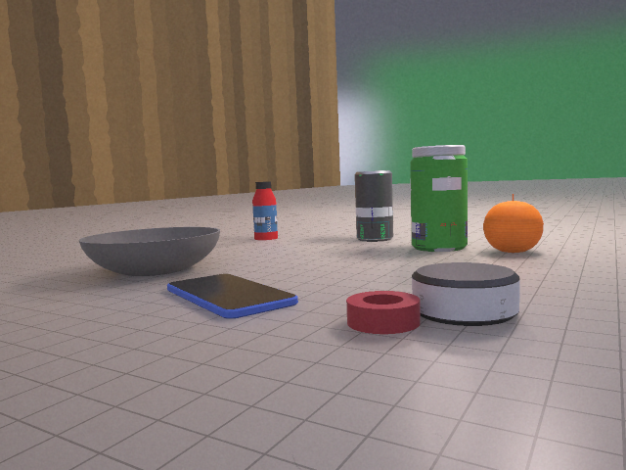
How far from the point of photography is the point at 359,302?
0.38 m

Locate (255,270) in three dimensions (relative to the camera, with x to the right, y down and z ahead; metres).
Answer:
(-0.074, 0.046, 0.634)

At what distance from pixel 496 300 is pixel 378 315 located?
0.296 ft

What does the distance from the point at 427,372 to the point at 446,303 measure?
3.74 inches

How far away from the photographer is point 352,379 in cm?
28.5

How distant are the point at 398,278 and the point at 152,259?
0.29 metres

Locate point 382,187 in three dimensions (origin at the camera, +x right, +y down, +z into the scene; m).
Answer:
(0.120, -0.082, 0.846)

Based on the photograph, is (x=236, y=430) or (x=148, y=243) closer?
(x=236, y=430)

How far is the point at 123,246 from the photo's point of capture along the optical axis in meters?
0.57

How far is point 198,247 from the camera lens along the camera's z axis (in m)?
0.61

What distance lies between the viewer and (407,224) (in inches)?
43.96

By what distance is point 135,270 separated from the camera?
0.60m

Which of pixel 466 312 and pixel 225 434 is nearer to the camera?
pixel 225 434

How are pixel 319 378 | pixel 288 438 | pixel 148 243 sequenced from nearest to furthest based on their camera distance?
pixel 288 438 < pixel 319 378 < pixel 148 243

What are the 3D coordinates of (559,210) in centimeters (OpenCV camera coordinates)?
(66.7, -6.7, 133.0)

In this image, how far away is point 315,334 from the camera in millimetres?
369

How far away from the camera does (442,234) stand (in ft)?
2.34

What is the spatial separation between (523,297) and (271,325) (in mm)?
233

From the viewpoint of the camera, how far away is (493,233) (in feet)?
2.20

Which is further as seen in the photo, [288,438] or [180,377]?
[180,377]

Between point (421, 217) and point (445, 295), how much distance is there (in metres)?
0.36

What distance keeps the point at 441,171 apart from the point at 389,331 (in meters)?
0.40

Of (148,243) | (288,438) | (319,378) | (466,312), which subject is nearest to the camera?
(288,438)
